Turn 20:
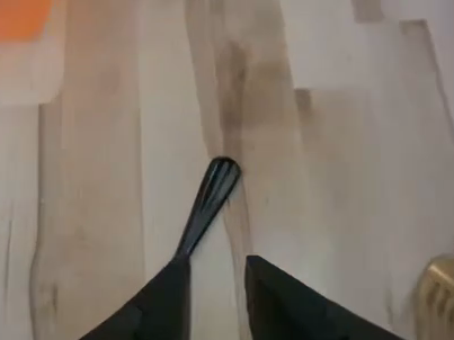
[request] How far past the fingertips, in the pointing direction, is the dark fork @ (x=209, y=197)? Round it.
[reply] Around 0.08 m
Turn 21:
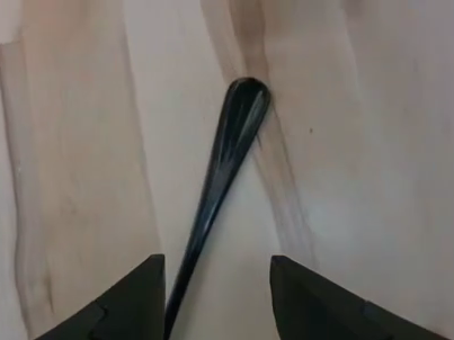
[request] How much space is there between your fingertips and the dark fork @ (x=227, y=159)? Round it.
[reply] Around 0.05 m
